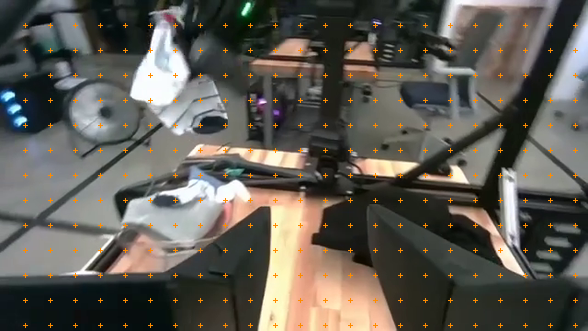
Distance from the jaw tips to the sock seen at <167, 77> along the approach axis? 20.9 cm.
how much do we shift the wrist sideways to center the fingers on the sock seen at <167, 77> 13.8 cm to the left.
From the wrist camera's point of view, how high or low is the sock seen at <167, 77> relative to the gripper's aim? 4.0 cm up.
